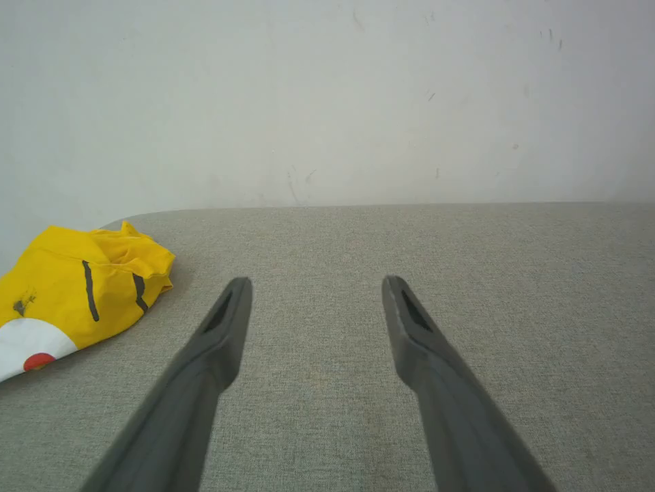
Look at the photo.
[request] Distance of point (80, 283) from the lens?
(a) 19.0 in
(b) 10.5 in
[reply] b
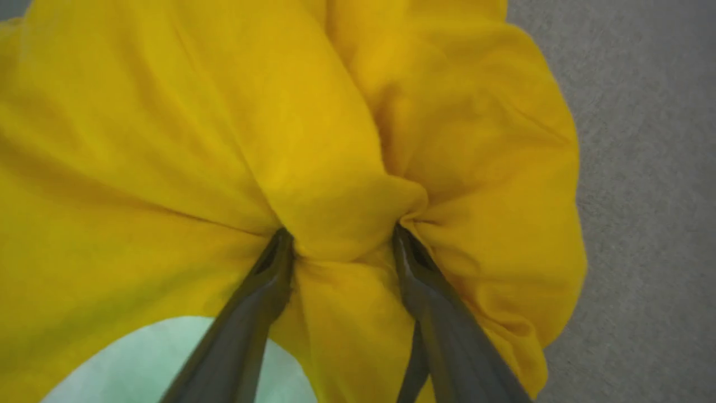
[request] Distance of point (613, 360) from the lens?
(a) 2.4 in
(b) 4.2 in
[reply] b
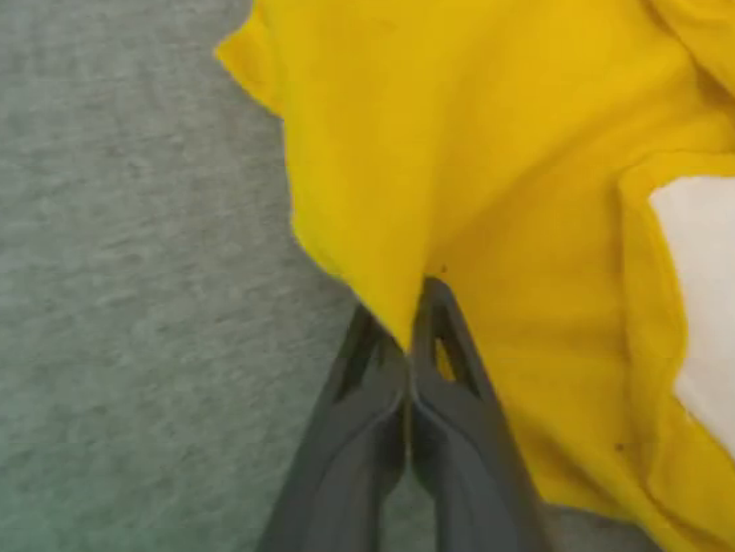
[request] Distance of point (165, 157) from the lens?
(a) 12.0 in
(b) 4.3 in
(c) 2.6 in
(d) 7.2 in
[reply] b
